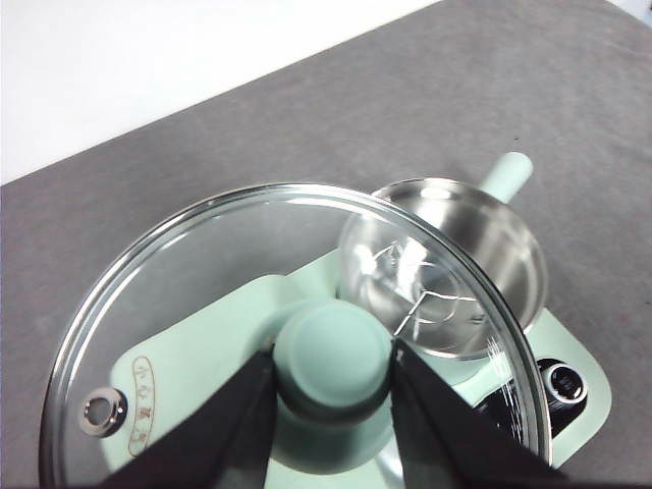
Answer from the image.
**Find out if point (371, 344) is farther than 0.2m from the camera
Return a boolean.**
false

